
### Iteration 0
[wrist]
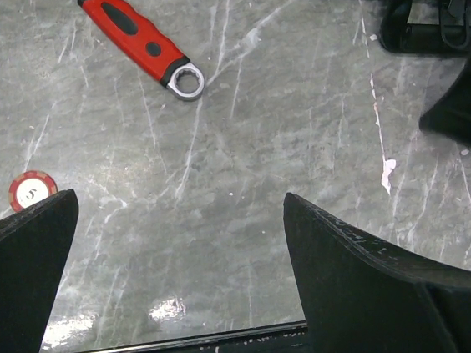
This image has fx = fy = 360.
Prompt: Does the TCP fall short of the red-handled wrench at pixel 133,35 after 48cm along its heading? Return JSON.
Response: {"estimate": false}


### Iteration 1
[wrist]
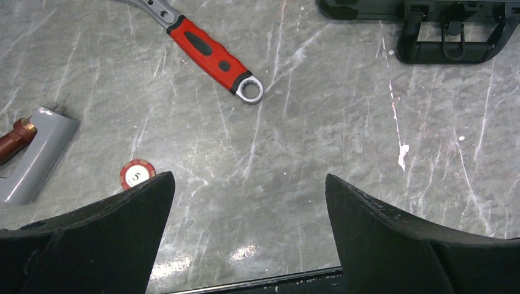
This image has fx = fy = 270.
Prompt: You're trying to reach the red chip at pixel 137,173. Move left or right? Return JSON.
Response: {"estimate": "left"}


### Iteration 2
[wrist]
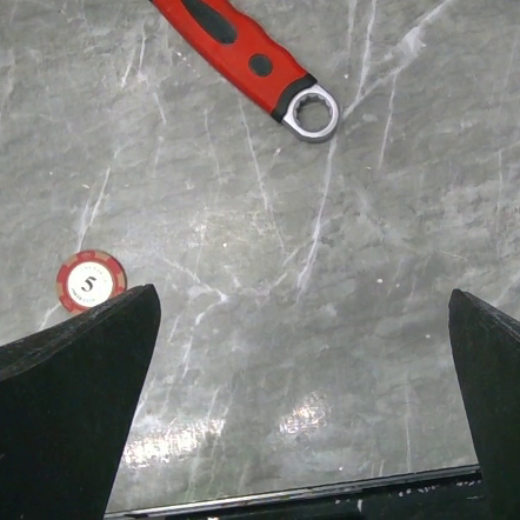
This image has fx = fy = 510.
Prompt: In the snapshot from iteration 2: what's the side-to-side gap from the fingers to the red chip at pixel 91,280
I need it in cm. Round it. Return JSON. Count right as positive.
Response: {"right_cm": -13}


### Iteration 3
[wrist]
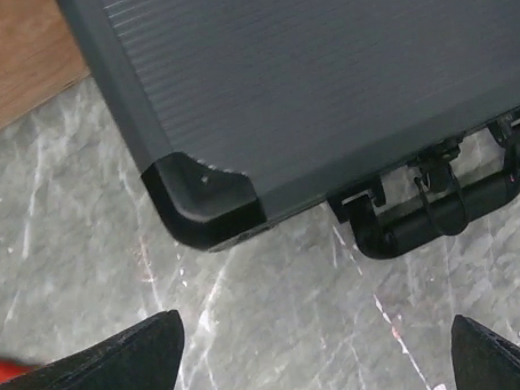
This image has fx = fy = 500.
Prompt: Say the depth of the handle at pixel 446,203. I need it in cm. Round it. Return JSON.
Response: {"estimate_cm": 34}

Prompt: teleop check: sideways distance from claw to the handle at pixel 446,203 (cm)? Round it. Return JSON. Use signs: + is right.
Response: {"right_cm": 8}

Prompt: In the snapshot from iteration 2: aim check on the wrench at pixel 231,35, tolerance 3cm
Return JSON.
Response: {"estimate": false}

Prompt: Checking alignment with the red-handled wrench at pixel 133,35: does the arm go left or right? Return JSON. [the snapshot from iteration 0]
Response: {"estimate": "left"}

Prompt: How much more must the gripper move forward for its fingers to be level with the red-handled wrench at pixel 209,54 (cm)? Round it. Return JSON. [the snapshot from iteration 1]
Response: {"estimate_cm": 19}

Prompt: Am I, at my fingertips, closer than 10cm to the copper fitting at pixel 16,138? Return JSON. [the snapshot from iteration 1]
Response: {"estimate": false}

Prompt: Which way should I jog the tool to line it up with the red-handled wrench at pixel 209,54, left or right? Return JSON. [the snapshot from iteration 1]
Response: {"estimate": "left"}

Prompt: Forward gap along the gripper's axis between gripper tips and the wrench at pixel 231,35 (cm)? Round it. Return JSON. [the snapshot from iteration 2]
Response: {"estimate_cm": 19}

